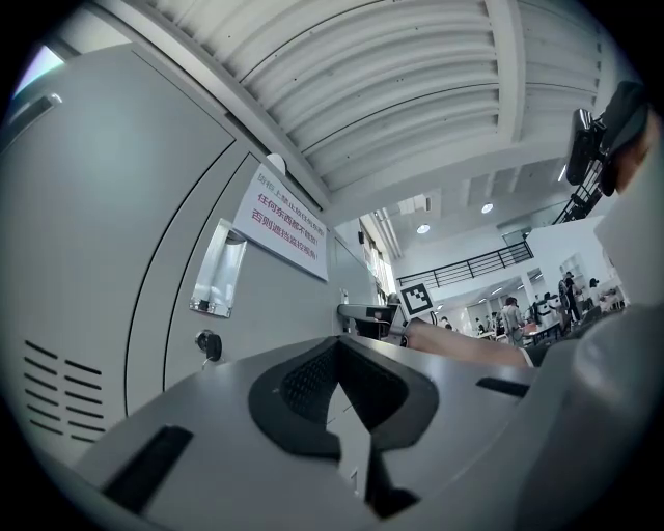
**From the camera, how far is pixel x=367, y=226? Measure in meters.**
5.010 m from the camera.

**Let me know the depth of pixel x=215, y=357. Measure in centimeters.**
9.5 cm or so.

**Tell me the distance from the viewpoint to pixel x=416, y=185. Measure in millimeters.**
Somewhere near 1171 mm.

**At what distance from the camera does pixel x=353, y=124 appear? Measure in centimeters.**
95.7 cm.

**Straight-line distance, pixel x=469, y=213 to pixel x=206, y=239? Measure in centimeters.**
Around 744.9 cm.

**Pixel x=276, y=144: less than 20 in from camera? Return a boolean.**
false

